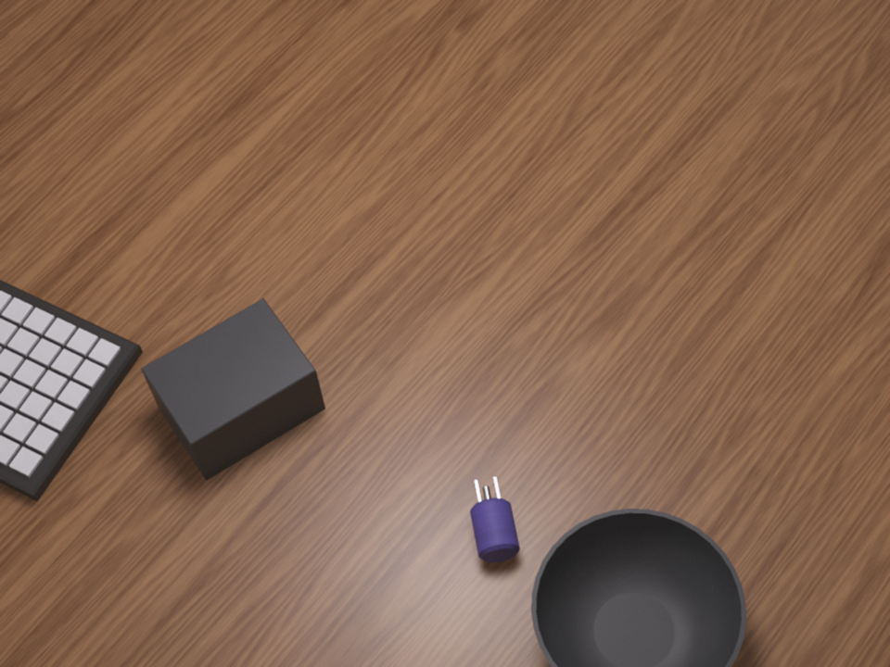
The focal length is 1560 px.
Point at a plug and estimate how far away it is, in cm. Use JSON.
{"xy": [494, 527], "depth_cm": 100.8}
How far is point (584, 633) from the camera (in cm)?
99.3
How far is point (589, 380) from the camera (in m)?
1.089
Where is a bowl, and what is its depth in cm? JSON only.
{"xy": [638, 595], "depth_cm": 100.5}
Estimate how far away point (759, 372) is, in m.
1.085
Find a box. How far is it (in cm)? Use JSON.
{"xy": [235, 388], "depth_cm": 103.3}
